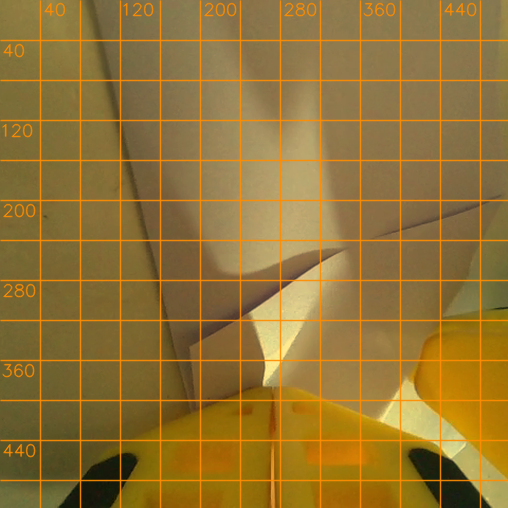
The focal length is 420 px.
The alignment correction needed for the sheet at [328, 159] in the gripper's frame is 11 millimeters to the right and 52 millimeters up.
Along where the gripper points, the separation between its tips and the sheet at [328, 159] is 17 millimeters.
